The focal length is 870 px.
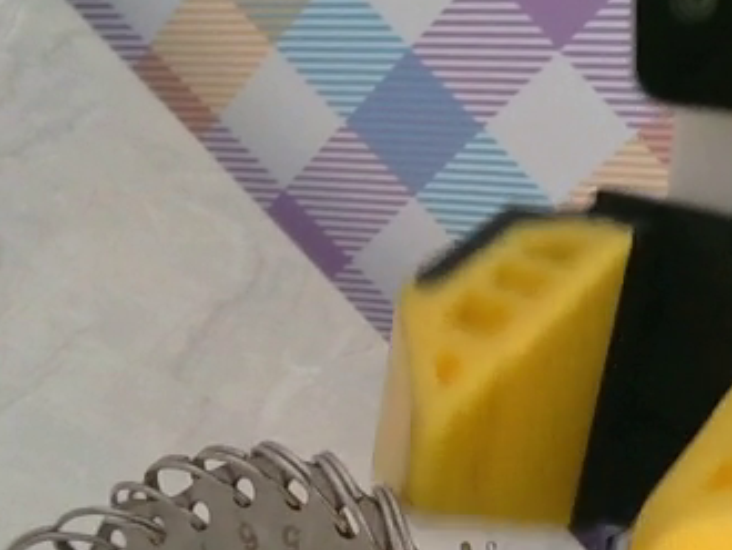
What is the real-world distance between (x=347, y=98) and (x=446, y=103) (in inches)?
3.54

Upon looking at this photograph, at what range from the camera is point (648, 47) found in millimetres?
161

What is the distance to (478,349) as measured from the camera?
121 mm

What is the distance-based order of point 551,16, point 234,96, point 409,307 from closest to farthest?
point 409,307 → point 551,16 → point 234,96

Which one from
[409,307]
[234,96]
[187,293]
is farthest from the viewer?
[234,96]

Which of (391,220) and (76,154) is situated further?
(391,220)

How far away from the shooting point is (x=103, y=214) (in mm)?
612

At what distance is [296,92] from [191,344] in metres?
0.289

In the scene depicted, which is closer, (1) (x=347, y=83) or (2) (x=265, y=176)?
(1) (x=347, y=83)

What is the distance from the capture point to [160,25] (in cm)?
81.2

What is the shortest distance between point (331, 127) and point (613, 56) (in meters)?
0.250

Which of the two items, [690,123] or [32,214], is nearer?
[690,123]

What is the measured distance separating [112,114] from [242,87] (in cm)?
14.2

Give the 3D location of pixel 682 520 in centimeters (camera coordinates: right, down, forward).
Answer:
(3.3, 2.5, 8.6)

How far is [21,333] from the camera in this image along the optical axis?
503 millimetres

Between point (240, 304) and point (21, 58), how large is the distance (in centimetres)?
23.7

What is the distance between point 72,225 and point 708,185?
1.608ft

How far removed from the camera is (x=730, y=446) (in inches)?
3.74

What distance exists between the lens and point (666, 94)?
163mm

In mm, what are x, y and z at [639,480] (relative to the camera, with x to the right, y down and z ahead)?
(55, 41, 169)

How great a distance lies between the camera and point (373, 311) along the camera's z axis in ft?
2.663

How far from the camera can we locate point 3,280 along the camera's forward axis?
52.1 centimetres

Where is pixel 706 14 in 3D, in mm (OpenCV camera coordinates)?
(61, -47, 152)
